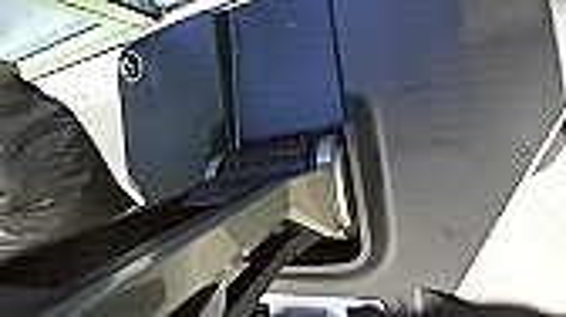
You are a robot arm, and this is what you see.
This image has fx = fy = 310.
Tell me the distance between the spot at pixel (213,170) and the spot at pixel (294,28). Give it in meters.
0.248 meters
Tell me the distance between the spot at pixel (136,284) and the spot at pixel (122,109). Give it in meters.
0.540 meters
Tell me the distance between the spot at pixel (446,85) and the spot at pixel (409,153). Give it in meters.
0.091 meters
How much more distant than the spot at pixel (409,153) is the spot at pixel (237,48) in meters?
0.138 meters
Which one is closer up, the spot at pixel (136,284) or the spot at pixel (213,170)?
The spot at pixel (136,284)
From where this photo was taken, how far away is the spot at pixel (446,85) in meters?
0.366 meters
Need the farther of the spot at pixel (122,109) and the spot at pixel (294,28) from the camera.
The spot at pixel (122,109)
